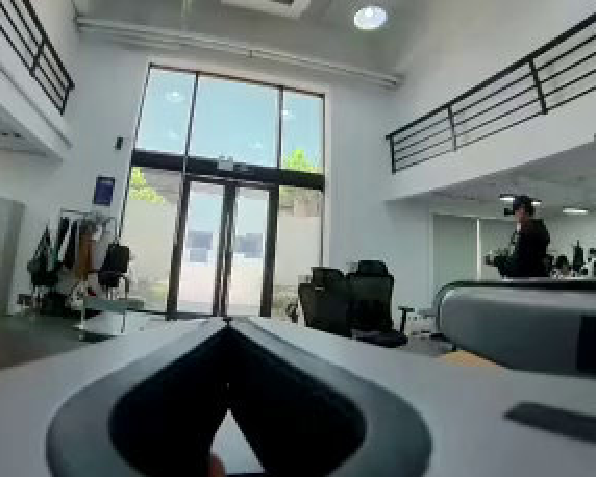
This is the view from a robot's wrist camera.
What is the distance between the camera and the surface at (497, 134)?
409 cm
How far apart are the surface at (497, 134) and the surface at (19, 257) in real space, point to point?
731 cm
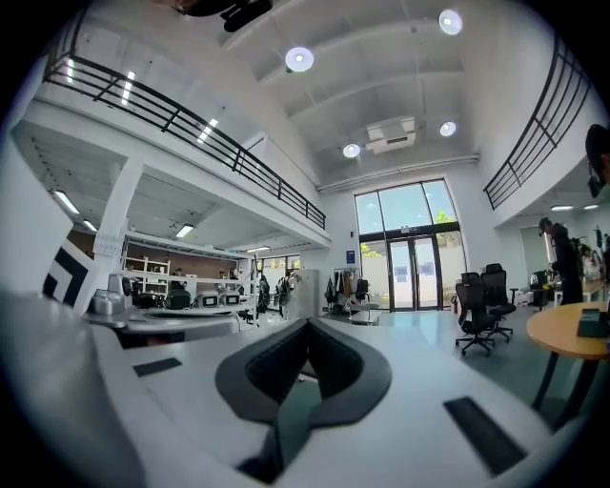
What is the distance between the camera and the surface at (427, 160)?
386 cm
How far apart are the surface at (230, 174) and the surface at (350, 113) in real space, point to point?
434 cm
